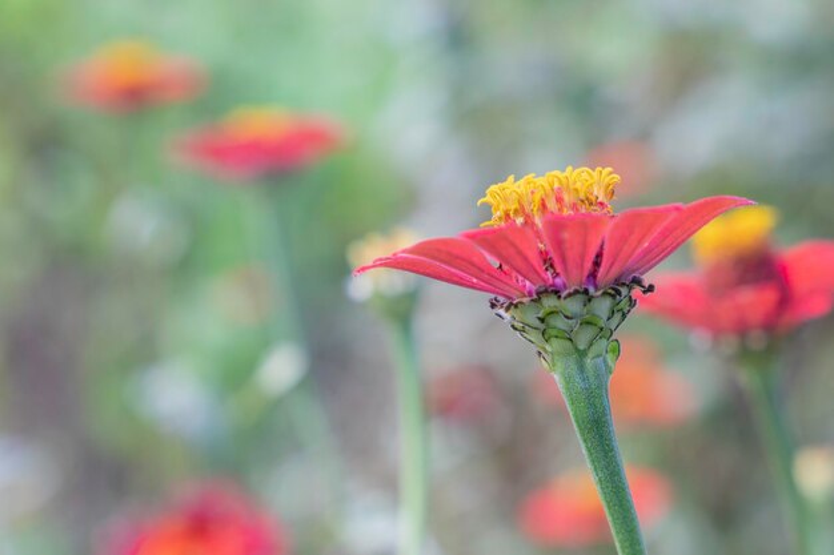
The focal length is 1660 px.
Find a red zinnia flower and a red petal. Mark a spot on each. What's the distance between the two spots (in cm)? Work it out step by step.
Red zinnia flower: at (557, 237), depth ~ 22.4 cm
Red petal: at (450, 265), depth ~ 22.6 cm
Offset across the image ~ 1.5 cm
Depth offset = 22.6 - 22.4 = 0.2 cm
Total distance = sqrt(offset across the image**2 + depth offset**2) = sqrt(1.5**2 + 0.2**2) = 1.5 cm
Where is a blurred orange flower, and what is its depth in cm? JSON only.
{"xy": [259, 143], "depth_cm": 46.4}
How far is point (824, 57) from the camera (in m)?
0.45
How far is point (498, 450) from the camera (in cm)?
59.8
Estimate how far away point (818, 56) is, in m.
0.45
